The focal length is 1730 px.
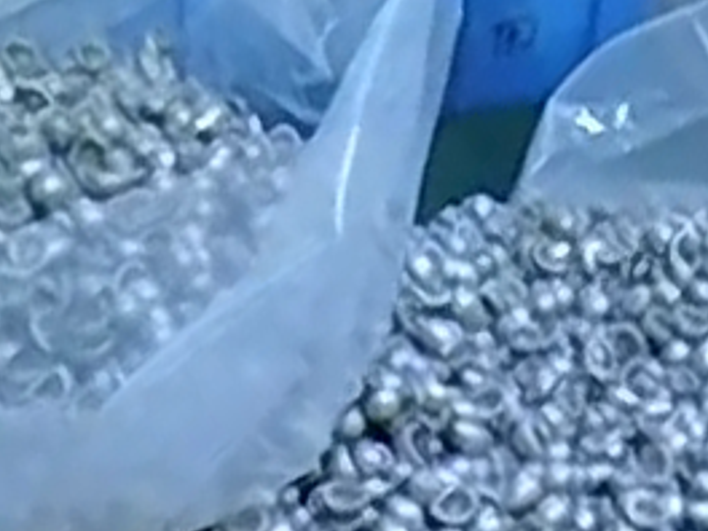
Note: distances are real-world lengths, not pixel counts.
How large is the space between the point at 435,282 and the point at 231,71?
0.108 metres

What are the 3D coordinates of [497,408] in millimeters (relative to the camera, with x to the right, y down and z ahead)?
(41, 41, 490)

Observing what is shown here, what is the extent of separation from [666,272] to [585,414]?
0.204ft

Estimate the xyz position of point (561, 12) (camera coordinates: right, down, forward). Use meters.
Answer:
(0.082, -0.099, 0.676)

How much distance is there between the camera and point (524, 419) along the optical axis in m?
0.491

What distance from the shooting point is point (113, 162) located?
47.9 cm

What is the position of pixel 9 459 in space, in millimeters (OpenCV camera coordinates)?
(-81, 46, 420)

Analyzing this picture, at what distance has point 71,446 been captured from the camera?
1.386ft

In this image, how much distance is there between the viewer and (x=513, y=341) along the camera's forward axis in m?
0.516

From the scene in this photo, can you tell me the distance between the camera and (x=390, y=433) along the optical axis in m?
0.465

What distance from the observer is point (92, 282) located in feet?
1.464

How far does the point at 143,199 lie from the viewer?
46.8 cm

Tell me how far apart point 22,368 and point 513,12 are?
0.296 metres

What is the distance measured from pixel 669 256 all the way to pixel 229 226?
146 millimetres

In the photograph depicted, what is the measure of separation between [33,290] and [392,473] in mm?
103

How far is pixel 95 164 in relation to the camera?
1.559 ft

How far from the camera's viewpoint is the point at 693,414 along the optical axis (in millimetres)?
501

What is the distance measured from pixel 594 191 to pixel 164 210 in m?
0.162
